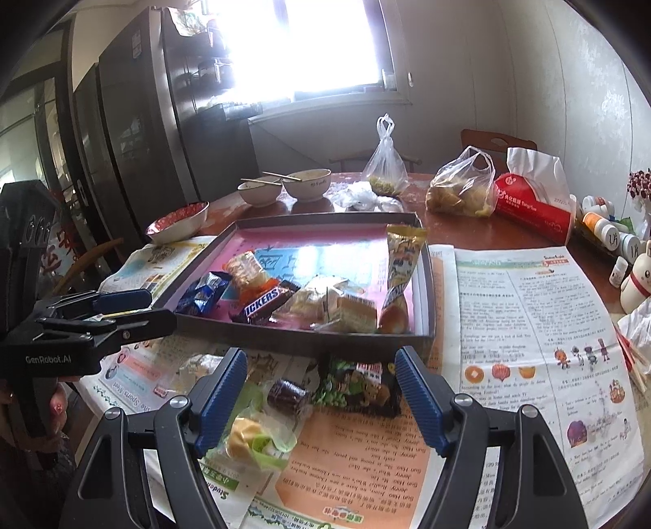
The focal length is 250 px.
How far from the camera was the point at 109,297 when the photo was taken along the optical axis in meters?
0.161

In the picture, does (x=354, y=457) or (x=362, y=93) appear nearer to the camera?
(x=354, y=457)

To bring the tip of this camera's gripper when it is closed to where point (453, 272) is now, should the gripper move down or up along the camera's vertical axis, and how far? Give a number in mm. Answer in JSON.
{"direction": "up", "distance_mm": 51}

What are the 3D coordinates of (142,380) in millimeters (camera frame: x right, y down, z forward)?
(-201, 107, 210)

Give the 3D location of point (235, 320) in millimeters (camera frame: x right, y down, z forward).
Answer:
(-85, 35, 232)

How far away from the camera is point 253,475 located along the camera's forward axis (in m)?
0.136

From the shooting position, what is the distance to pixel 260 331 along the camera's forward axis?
0.207 meters

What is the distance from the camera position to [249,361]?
224 mm

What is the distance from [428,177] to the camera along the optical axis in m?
0.634

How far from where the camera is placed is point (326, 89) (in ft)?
3.530

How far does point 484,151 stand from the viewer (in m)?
0.852

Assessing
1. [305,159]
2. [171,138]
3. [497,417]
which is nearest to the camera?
[497,417]

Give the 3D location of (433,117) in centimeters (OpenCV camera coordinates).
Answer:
(56.8, -85.9, 97.9)

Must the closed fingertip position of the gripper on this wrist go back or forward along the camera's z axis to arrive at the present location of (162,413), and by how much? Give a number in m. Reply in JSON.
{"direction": "back", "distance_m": 0.065}

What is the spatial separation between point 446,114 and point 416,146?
26.0cm

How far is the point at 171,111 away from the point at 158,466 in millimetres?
1103

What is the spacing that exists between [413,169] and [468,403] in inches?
50.14

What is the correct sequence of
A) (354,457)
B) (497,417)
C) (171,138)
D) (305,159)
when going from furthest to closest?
(305,159) > (171,138) > (354,457) > (497,417)

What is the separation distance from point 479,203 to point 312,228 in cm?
30.7

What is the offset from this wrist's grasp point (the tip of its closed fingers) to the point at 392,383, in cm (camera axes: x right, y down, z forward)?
(5.0, 3.5, 3.8)

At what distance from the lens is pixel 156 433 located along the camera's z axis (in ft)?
0.179

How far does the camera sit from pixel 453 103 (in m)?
0.896

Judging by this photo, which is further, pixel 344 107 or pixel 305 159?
pixel 305 159

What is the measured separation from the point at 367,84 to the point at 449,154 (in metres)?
0.581

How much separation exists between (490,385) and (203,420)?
0.206 meters

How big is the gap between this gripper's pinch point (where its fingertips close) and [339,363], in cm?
5.7
